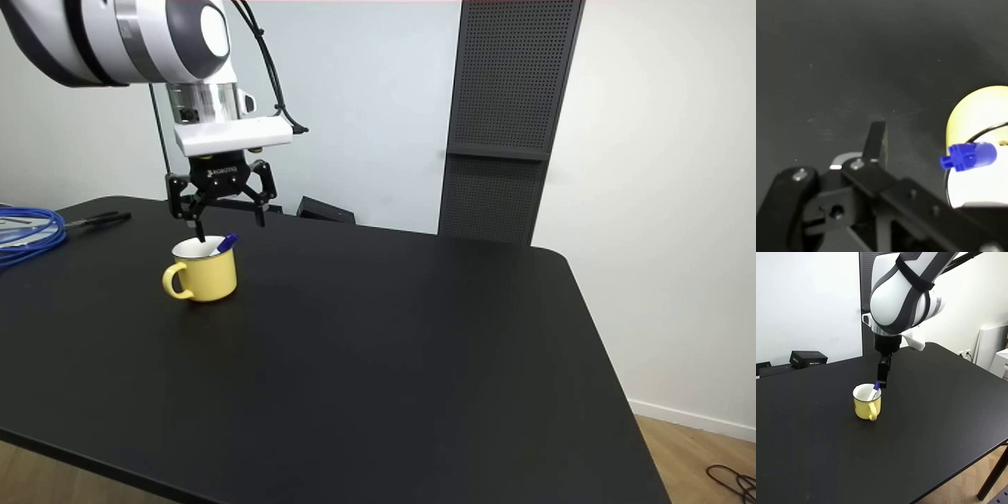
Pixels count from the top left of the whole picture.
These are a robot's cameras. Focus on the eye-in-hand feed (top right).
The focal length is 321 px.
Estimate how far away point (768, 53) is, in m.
0.273
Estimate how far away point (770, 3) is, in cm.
25.8
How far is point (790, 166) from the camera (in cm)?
31.2
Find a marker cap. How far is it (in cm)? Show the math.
Location: (977, 155)
Opposite edges: (967, 143), (969, 169)
Span in the image = √((969 − 967)² + (169 − 143)²) = 26 px
True span ≈ 1.4 cm
Depth = focal length × true span / span in the image = 321 × 1.4 / 26 = 17.3 cm
